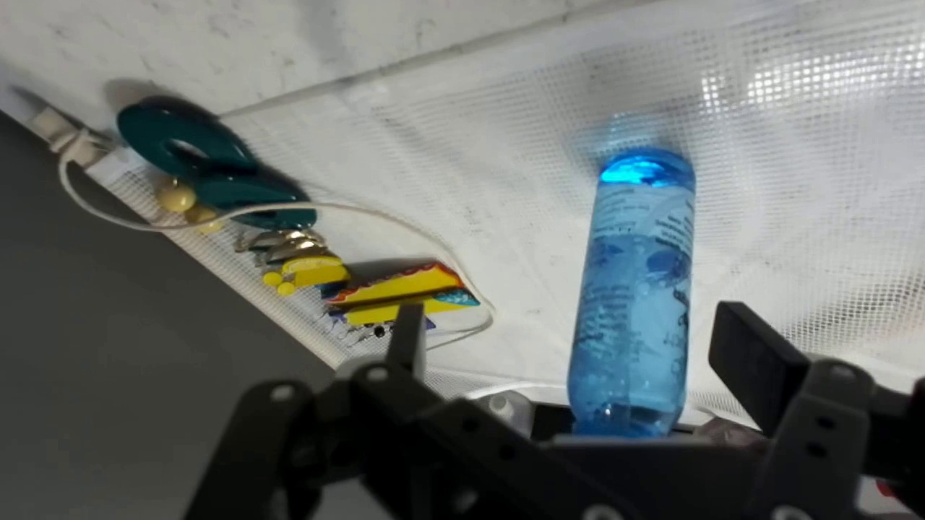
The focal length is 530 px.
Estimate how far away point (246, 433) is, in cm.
9.5
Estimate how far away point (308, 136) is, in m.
0.21
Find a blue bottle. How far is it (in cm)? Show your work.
Pixel: (636, 288)
Edge pixels: (581, 288), (689, 294)
Size in the image = √((689 − 581)² + (294 − 288)²) = 108 px
True size ≈ 3.0 cm
Distance from the camera = focal length × true size ÷ size in the image = 530 × 3.0 ÷ 108 = 14.7 cm
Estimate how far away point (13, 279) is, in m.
0.28
